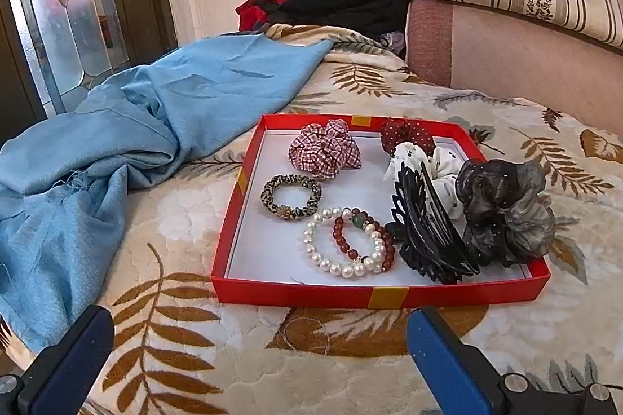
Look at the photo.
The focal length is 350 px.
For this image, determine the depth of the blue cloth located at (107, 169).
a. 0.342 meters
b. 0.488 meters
a.
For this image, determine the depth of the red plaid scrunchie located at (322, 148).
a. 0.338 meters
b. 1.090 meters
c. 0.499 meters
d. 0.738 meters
a.
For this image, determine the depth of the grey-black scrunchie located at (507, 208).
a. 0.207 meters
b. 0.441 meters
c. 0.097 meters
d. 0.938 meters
a.
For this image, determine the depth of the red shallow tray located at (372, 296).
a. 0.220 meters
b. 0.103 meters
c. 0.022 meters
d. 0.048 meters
a.
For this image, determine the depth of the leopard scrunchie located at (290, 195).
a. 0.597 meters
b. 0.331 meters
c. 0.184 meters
b.
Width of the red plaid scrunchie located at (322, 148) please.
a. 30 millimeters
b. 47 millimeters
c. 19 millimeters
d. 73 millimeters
d.
